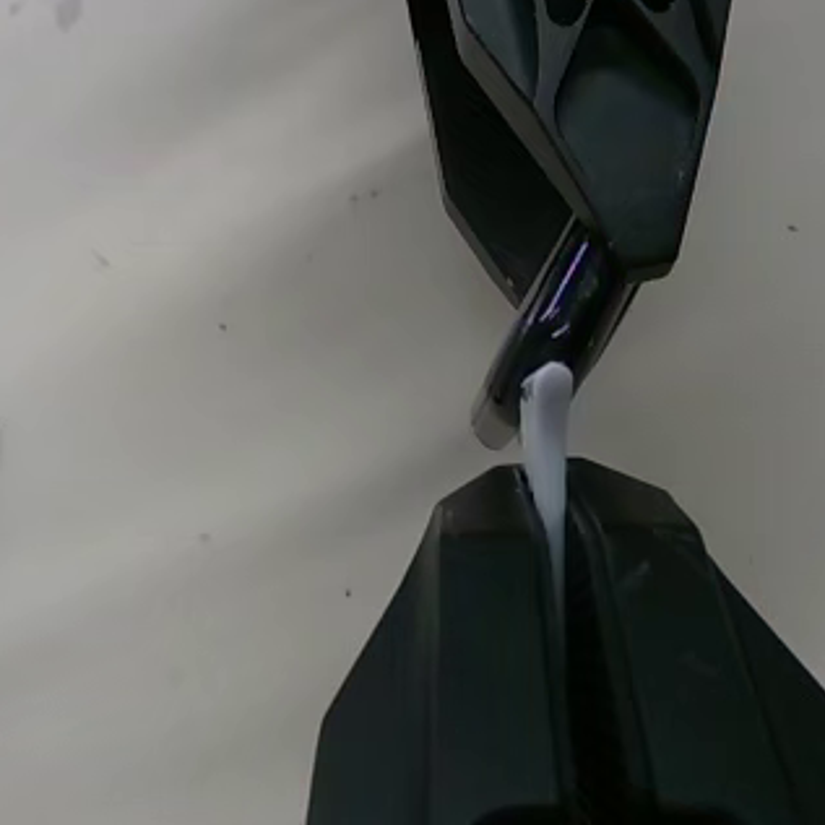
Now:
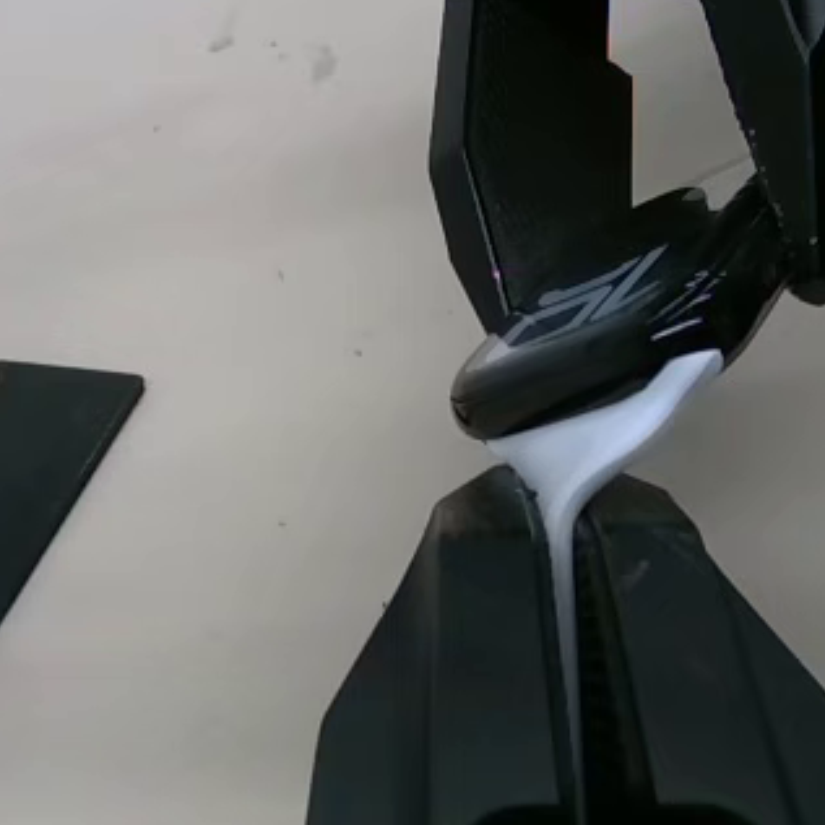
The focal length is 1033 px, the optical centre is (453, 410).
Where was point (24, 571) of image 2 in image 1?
out of view
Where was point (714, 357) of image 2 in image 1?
moved
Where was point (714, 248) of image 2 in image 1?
moved
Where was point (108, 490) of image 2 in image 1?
out of view
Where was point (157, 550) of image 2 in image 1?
[72, 605]
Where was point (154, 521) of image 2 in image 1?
[57, 574]
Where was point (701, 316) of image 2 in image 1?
moved
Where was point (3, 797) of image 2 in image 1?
out of view
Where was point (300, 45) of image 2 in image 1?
out of view
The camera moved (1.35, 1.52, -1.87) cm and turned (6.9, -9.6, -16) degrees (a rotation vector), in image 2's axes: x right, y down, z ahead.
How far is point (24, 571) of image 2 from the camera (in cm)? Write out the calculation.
In image 1: out of view, so can't triangulate
Depth: about 23.8 cm
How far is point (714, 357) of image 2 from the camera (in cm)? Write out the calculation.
In image 1: it moved, so can't triangulate
Depth: about 9.2 cm
